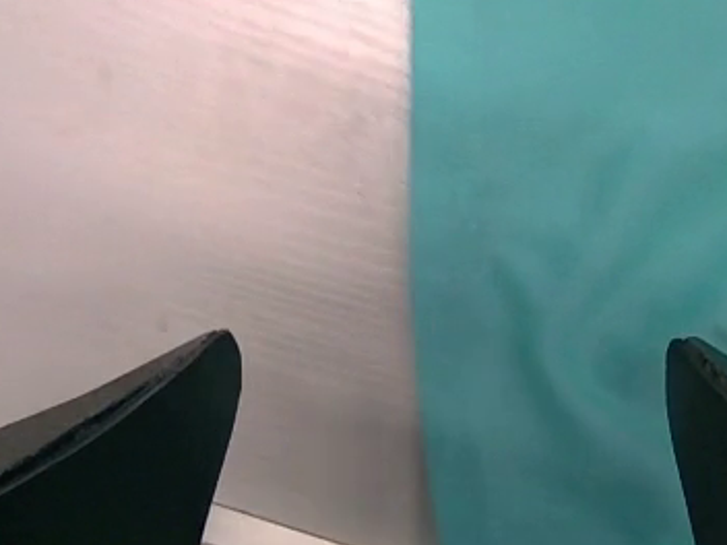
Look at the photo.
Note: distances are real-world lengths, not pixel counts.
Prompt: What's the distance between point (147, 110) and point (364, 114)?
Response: around 0.06 m

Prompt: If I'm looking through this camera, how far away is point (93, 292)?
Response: around 0.23 m

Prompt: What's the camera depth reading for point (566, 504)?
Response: around 0.21 m

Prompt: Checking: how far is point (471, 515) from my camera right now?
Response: around 0.22 m

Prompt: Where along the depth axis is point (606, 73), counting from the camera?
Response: around 0.20 m

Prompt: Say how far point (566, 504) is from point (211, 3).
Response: around 0.16 m

